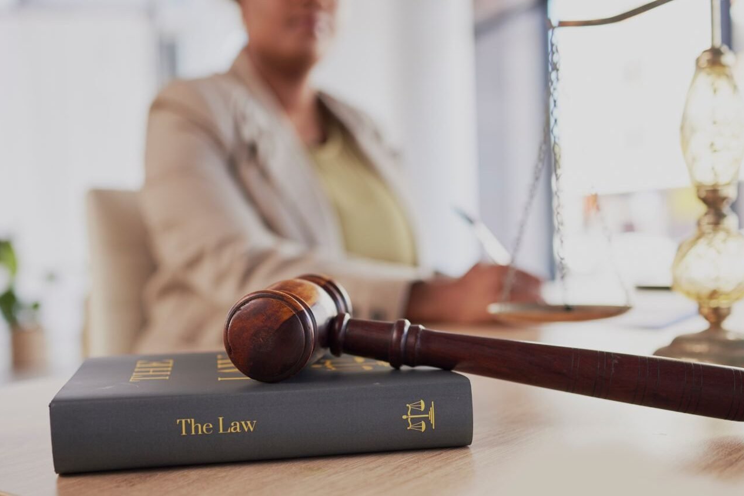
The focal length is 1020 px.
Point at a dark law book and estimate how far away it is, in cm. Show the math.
Location: (247, 412)
Edge pixels: (49, 416), (469, 405)
Size in pixels = sqrt((469 - 49)^2 + (416 - 405)^2) = 420 px
Physical size: about 25.4 cm
Depth = focal length * physical size / size in pixels = 1020 * 25.4 / 420 = 61.7 cm
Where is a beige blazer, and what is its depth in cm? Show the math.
Location: (247, 208)
Edge pixels: (151, 107), (384, 319)
Size in pixels = sqrt((384 - 151)^2 + (319 - 107)^2) = 315 px
Physical size: about 39.6 cm
Depth = focal length * physical size / size in pixels = 1020 * 39.6 / 315 = 128.2 cm
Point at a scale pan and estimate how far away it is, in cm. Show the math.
Location: (552, 312)
Edge pixels: (488, 311), (629, 309)
Size in pixels = sqrt((629 - 488)^2 + (311 - 309)^2) = 141 px
Physical size: about 11.8 cm
Depth = focal length * physical size / size in pixels = 1020 * 11.8 / 141 = 85.4 cm
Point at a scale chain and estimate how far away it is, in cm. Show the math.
Location: (532, 192)
Edge pixels: (505, 300), (553, 31)
Size in pixels = sqrt((553 - 505)^2 + (300 - 31)^2) = 273 px
Physical size: about 24.8 cm
Depth = focal length * physical size / size in pixels = 1020 * 24.8 / 273 = 92.7 cm
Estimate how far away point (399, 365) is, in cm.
66.5
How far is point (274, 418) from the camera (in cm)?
61.3
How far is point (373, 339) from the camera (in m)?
0.660
